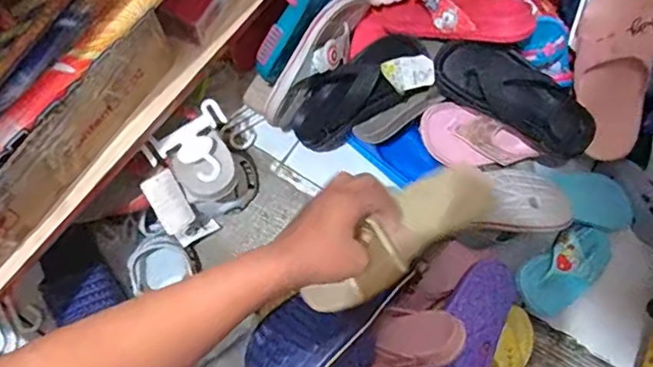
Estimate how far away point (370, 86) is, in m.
0.675
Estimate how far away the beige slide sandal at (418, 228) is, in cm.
56.1
